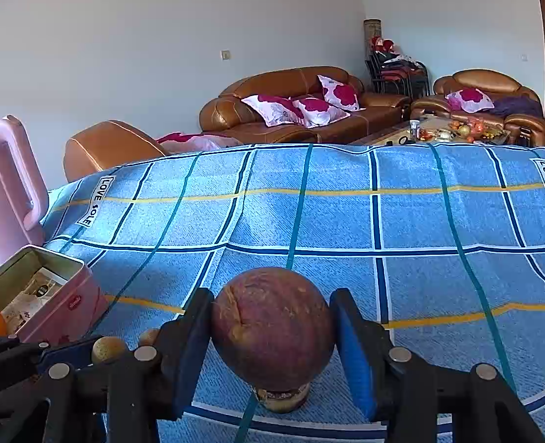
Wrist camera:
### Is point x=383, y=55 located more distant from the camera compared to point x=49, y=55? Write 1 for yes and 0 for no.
1

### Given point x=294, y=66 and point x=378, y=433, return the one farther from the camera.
point x=294, y=66

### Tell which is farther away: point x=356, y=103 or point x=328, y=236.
point x=356, y=103

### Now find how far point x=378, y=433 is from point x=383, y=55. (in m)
roughly 4.07 m

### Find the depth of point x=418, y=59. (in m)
roughly 3.33 m

